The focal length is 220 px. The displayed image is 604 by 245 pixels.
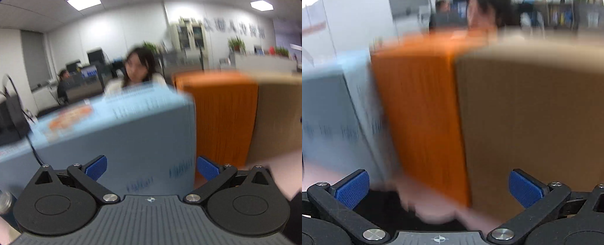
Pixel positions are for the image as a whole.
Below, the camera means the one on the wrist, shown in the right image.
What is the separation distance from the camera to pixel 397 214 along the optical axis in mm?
327

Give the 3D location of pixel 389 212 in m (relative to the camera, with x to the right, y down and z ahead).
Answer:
(-0.104, 0.152, 0.332)

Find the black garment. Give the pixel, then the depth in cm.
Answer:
(386, 207), 34.3 cm

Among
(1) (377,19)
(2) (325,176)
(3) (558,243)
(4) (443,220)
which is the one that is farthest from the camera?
(1) (377,19)

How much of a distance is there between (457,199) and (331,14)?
9.989 ft

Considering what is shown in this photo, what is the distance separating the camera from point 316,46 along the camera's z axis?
7.507 feet

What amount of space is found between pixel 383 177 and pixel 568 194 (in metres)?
0.367

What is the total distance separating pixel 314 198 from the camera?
0.070 meters

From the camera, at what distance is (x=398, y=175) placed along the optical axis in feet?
1.369

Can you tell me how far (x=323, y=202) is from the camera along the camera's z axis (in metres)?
0.068

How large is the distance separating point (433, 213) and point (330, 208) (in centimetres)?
28.4

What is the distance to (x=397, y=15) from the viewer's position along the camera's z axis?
3266 millimetres

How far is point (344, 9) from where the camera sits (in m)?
2.494

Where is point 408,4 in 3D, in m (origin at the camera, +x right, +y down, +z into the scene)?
(-0.746, -2.099, 3.402)

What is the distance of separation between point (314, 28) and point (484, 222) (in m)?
2.960

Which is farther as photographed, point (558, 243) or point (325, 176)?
point (325, 176)

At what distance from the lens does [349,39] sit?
2684 millimetres
